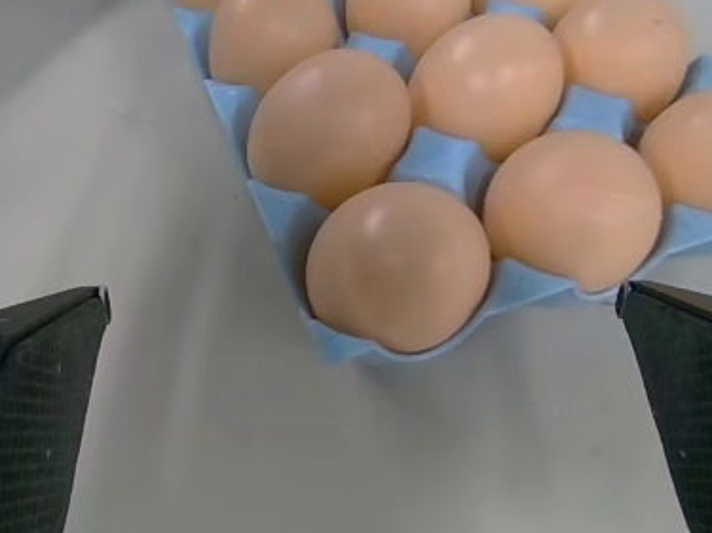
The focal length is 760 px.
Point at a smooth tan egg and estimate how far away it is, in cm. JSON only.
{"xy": [401, 260], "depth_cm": 11.6}
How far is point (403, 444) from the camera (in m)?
0.128
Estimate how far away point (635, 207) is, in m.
0.120
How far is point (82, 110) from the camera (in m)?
0.197
